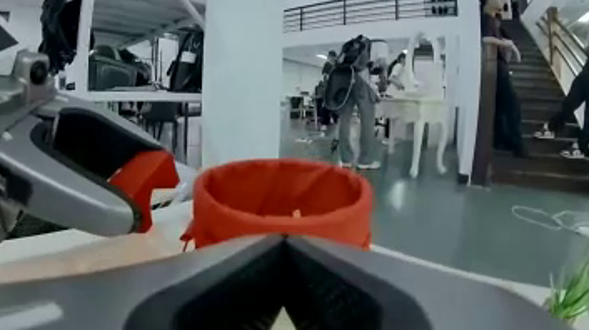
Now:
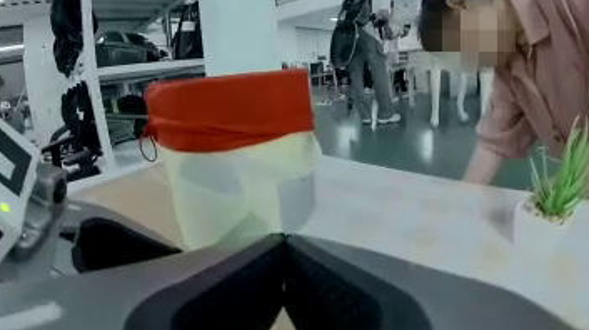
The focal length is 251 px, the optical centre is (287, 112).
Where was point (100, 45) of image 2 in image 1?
[91, 62]
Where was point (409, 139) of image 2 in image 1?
[386, 186]
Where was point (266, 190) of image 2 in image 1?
hidden
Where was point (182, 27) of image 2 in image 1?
[182, 57]
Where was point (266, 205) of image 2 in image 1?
hidden
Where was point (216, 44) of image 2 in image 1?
[217, 82]
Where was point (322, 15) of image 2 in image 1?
[310, 51]
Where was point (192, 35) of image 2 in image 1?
[191, 67]
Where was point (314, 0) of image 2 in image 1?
[303, 35]
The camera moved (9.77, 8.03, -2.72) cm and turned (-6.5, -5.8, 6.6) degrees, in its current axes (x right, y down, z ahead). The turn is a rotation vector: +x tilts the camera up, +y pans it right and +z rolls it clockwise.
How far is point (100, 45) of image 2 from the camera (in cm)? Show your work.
In image 1: (91, 62)
Lens distortion: too large to triangulate
Depth by eye ≈ 119.7 cm
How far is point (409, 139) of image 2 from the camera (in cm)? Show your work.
In image 1: (386, 186)
Lens distortion: too large to triangulate
Depth by eye ≈ 207.6 cm
